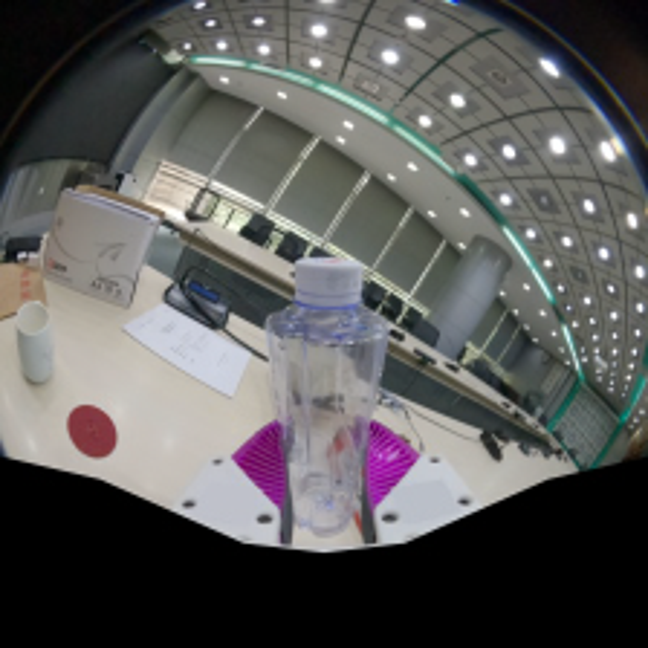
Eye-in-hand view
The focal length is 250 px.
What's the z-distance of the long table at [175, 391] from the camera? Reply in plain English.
The estimated depth of the long table at [175, 391] from the camera is 39cm.
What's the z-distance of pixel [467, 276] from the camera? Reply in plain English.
The estimated depth of pixel [467, 276] from the camera is 421cm.
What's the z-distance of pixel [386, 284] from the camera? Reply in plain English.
The estimated depth of pixel [386, 284] from the camera is 603cm.
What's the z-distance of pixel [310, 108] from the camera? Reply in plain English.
The estimated depth of pixel [310, 108] from the camera is 292cm.
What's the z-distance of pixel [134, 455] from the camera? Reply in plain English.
The estimated depth of pixel [134, 455] from the camera is 23cm.
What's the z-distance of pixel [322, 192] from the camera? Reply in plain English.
The estimated depth of pixel [322, 192] from the camera is 480cm.
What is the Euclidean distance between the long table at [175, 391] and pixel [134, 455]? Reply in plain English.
As the crow flies, the long table at [175, 391] to pixel [134, 455] is 17cm.
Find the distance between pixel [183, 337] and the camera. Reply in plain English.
Pixel [183, 337] lies at roughly 54cm from the camera.
